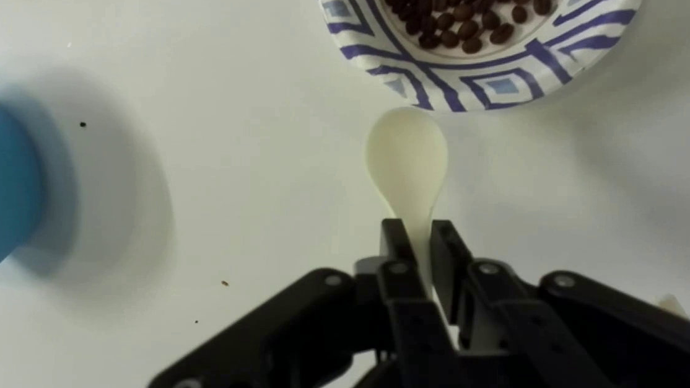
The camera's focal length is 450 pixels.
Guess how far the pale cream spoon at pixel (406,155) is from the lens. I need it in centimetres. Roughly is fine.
~20 centimetres

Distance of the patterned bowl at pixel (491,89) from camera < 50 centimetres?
yep

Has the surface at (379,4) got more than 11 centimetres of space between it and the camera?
yep

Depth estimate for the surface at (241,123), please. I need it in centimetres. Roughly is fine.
~29 centimetres

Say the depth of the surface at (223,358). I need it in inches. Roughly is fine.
~4 inches

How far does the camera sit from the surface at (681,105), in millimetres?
~219 millimetres

